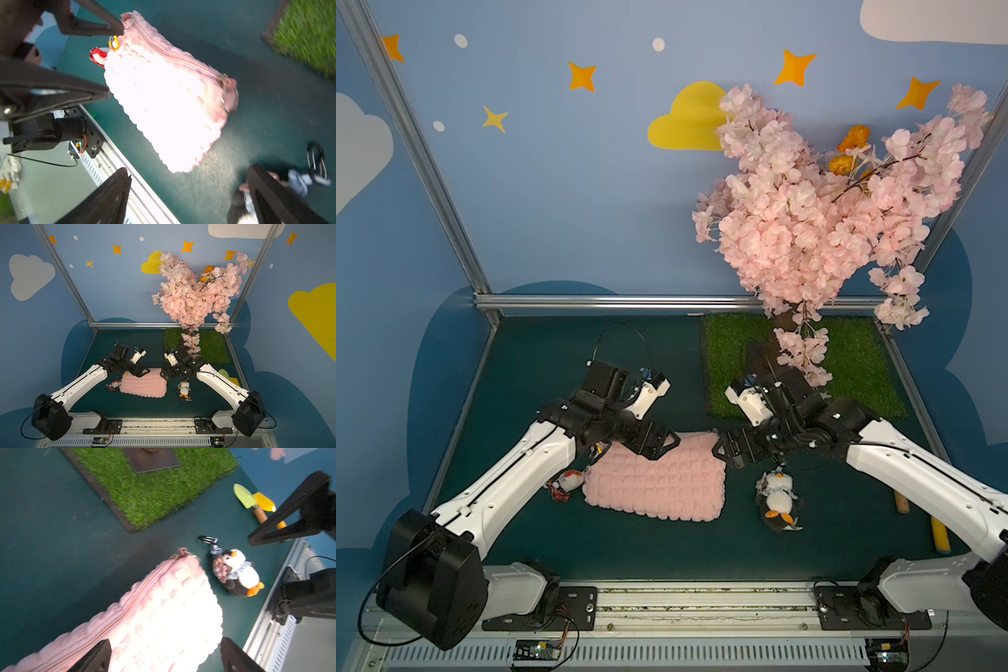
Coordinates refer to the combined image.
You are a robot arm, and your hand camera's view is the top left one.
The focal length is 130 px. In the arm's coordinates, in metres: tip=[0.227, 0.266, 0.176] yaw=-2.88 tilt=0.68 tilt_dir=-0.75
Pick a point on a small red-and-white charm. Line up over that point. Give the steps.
Small red-and-white charm: at (99, 56)
Spot straight below the gripper: (222, 140)
Gap right in the picture ≈ -0.256 m
Gap up in the picture ≈ 0.167 m
Picture right, in the arm's axes = (cos(yaw), sin(yaw)) = (cos(-2.88), sin(-2.88)) = (-0.966, -0.259)
Picture up, in the arm's axes = (-sin(yaw), cos(yaw)) = (0.259, -0.966)
Move = gap right × picture right + gap up × picture up = -0.256 × (-0.966, -0.259) + 0.167 × (0.259, -0.966) = (0.291, -0.095) m
Target = tip + move = (0.227, 0.266) + (0.291, -0.095) = (0.518, 0.171) m
Length of the move = √(0.291² + (-0.095)²) = 0.306 m
Lined up before the move (within 0.02 m)? 0.306 ≥ 0.02, so no
